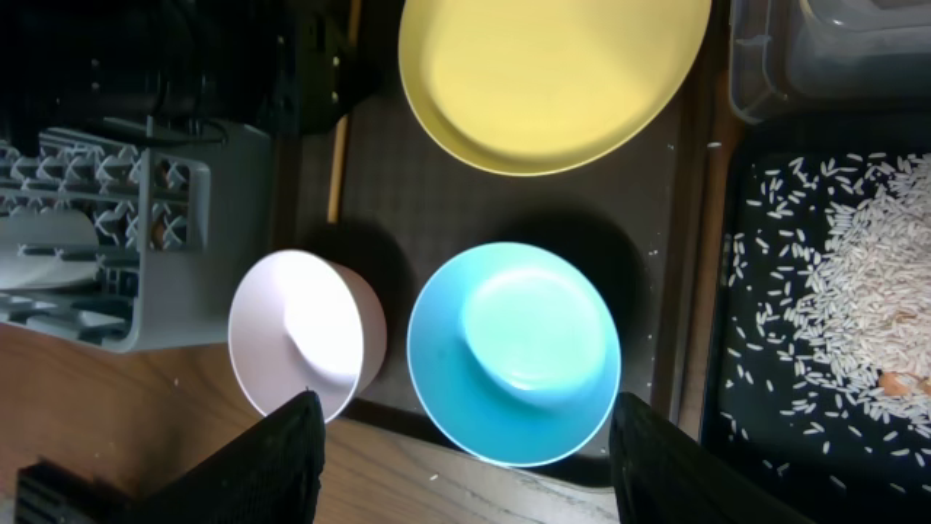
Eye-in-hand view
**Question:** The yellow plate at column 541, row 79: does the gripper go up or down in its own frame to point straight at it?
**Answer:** up

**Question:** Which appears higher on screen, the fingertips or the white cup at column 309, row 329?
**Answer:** the white cup at column 309, row 329

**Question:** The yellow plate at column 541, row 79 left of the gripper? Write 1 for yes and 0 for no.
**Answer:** 0

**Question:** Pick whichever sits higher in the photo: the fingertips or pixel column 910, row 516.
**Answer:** the fingertips

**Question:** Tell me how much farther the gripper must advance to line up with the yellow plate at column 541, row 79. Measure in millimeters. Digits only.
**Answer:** 238

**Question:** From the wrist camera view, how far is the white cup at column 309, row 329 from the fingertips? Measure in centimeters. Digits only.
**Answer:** 29.3

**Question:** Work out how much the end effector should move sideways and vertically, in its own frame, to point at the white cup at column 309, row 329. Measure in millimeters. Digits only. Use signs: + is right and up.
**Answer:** -118, -128

